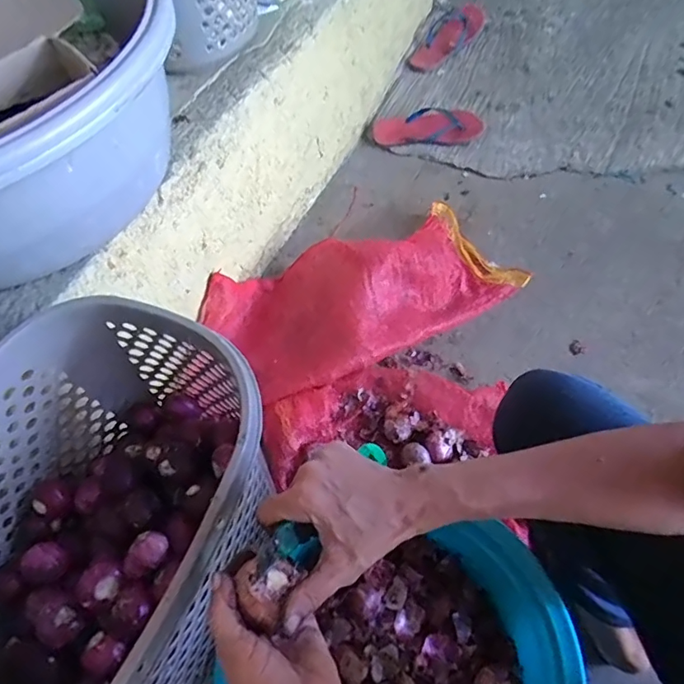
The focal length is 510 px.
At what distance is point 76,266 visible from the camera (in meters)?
0.69

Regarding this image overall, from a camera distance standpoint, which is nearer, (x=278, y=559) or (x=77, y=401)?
(x=278, y=559)

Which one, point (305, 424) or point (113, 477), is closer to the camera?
point (113, 477)

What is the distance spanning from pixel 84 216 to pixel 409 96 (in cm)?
101.8

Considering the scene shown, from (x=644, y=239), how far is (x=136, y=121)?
3.331ft

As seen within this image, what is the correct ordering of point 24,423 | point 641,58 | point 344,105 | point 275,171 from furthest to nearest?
1. point 641,58
2. point 344,105
3. point 275,171
4. point 24,423

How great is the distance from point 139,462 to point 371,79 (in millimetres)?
1123

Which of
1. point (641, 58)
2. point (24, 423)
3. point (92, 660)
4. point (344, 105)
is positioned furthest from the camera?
point (641, 58)

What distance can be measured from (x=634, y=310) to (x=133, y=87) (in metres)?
0.92

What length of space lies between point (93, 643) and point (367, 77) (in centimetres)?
128.9

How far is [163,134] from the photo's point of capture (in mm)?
693

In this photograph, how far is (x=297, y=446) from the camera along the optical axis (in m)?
0.85

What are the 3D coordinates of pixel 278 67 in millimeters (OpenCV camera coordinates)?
(-117, -502, 938)

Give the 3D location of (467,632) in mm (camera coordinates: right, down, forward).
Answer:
(155, 359, 634)

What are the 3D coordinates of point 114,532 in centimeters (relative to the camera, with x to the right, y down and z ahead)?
(-26.7, 22.3, 60.1)

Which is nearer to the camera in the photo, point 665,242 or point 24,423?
point 24,423

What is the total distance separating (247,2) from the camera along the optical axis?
2.959 ft

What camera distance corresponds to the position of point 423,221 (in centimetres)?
113.4

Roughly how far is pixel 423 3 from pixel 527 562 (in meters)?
1.54

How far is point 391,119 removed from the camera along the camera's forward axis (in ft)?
4.39

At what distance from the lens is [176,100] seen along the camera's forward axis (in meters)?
0.88

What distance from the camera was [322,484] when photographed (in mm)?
381

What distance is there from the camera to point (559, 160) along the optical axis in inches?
48.16
